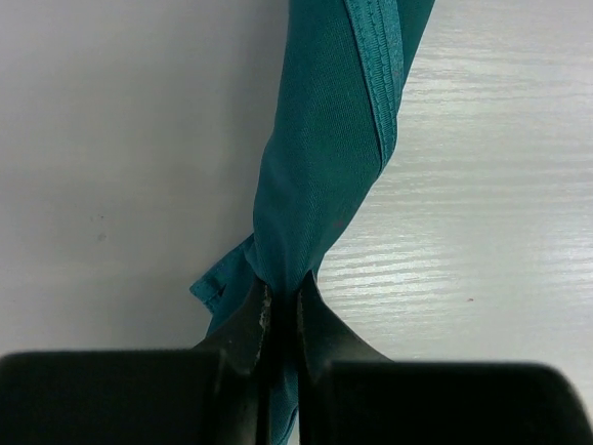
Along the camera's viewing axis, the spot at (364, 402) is 3.2 cm out.
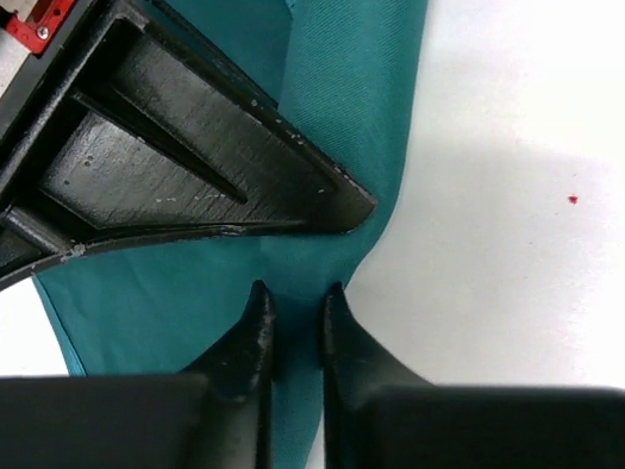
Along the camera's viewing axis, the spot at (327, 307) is 12.5 cm out.
